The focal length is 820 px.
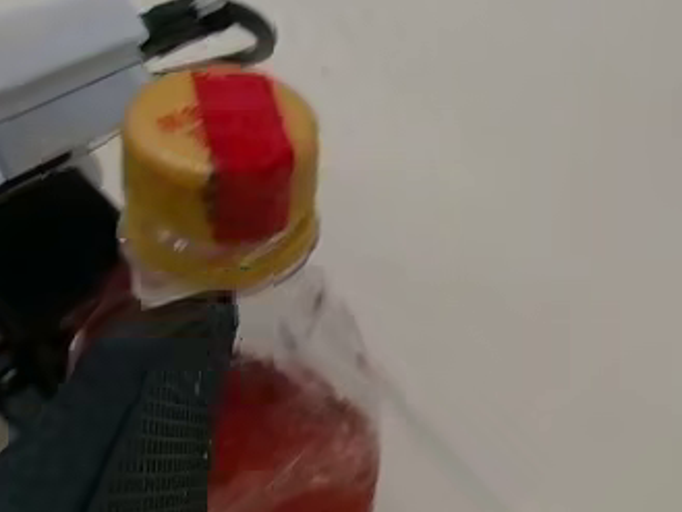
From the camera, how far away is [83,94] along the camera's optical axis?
0.505ft

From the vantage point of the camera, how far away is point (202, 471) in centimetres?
9.0

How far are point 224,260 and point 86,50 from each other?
0.186 feet

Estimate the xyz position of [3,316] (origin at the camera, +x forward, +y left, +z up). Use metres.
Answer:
(0.178, 0.071, -0.013)

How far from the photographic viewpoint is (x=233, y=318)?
0.115 metres

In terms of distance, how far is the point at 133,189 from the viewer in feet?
0.380

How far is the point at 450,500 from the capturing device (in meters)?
0.262

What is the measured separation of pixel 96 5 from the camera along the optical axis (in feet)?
0.499

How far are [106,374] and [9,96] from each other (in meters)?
0.087

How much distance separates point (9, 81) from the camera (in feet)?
0.469

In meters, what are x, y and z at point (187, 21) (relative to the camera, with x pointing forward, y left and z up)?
(0.171, 0.032, 0.049)

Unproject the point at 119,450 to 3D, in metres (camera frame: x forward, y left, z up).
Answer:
(0.067, 0.018, -0.016)

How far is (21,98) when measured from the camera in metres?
0.146

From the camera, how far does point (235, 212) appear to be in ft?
0.370
